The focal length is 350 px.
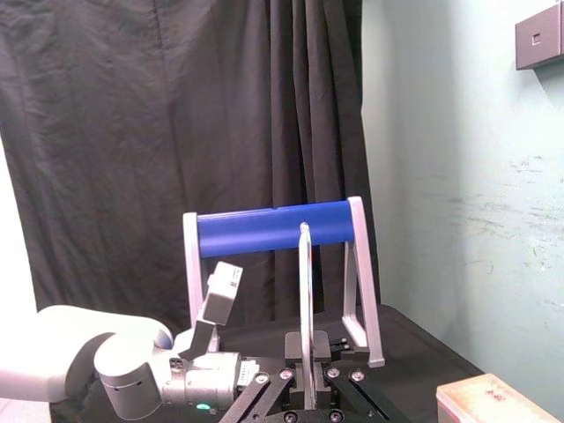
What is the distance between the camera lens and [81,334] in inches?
15.09

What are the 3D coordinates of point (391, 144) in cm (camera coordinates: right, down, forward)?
(37.3, -25.7, 121.8)

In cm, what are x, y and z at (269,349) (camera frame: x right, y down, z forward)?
(-3.1, 25.1, 65.6)

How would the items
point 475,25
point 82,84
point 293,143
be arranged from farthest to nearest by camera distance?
point 82,84 > point 293,143 > point 475,25

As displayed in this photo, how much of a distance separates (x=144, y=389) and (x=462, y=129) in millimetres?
889

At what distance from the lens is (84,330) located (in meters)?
0.390

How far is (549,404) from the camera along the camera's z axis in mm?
738

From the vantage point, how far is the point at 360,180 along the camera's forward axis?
36.59 inches

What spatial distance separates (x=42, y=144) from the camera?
1.302 m

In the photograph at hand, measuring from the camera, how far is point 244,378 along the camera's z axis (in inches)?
14.50

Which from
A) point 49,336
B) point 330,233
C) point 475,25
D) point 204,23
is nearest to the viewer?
point 49,336

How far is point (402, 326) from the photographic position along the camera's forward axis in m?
0.693

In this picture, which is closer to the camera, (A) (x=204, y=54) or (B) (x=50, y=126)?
(A) (x=204, y=54)

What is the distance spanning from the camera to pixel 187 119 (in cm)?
121.4

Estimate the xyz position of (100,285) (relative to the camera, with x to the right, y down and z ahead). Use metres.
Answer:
(-0.727, 0.270, 1.351)

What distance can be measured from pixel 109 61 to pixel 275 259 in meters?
0.917

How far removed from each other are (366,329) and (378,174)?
2.856 ft

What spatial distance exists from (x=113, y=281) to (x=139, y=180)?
16.34 inches

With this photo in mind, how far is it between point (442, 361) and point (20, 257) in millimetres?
1542

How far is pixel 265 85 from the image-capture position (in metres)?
1.125

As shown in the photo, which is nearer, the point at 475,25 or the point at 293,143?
the point at 475,25

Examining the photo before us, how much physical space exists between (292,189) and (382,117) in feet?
1.505

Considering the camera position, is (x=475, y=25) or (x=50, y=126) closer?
(x=475, y=25)
